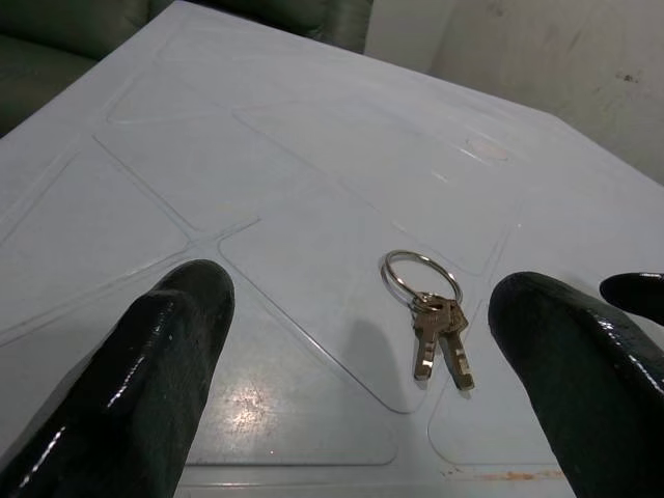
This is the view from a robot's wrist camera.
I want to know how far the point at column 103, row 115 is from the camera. 24.9 cm
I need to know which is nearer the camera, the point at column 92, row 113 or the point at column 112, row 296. the point at column 112, row 296
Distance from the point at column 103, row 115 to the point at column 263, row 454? 22.6 cm
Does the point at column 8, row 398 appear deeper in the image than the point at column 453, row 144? no
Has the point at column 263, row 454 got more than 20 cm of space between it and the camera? no
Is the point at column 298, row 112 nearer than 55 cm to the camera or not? yes
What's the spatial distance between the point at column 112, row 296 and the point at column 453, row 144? 38.3 cm
